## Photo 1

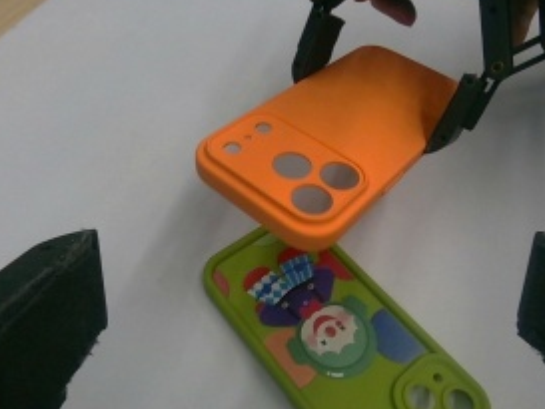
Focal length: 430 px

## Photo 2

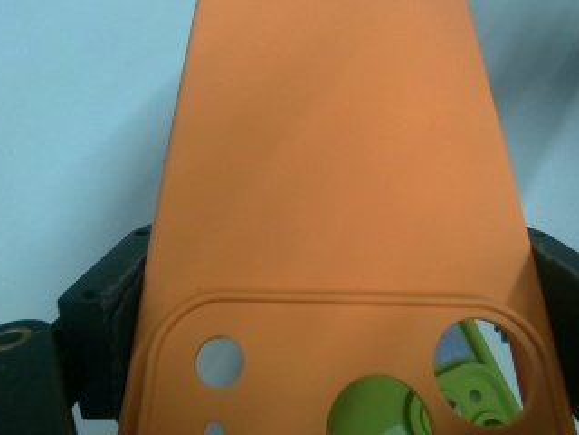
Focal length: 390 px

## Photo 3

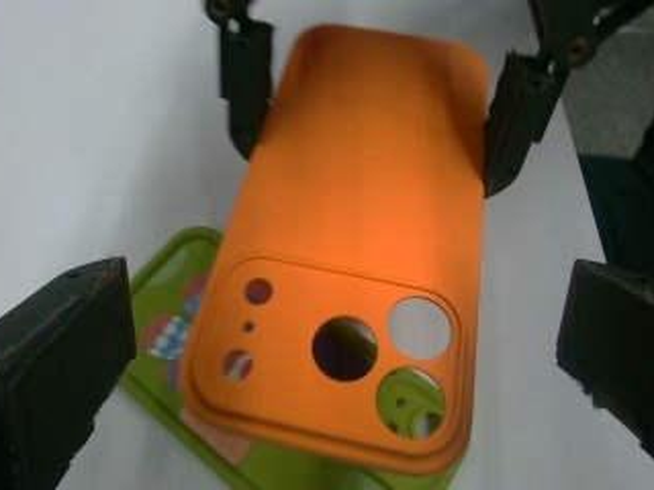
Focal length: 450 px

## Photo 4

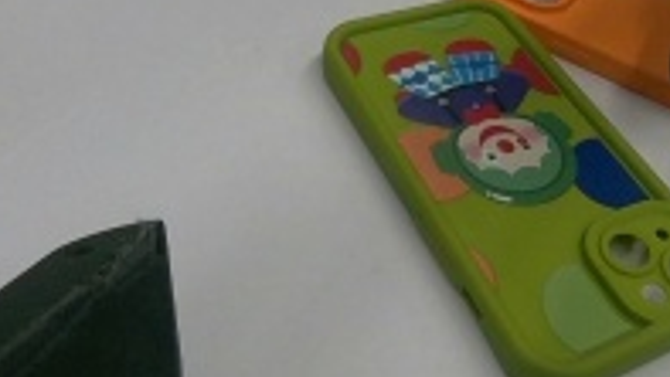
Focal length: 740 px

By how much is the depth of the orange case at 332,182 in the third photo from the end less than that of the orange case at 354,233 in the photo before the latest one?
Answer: 5.5 cm
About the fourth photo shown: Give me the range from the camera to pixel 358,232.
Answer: 22.1 cm
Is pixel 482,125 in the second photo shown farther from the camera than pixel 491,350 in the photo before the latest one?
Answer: no
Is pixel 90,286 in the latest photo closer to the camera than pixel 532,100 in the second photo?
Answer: yes
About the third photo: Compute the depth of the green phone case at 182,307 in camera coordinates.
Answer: 18.9 cm
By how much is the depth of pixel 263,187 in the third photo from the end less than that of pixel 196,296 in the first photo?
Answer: 16.8 cm
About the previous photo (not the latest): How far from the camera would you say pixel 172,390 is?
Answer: 17.3 cm
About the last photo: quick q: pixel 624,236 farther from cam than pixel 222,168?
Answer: no
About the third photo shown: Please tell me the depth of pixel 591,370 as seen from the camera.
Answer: 8.4 cm
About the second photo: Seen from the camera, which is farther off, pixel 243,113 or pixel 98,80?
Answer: pixel 98,80
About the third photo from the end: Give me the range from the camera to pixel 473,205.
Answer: 7.3 cm
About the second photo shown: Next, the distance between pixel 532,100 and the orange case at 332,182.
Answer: 17.7 cm
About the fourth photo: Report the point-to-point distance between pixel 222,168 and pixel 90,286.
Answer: 16.3 cm
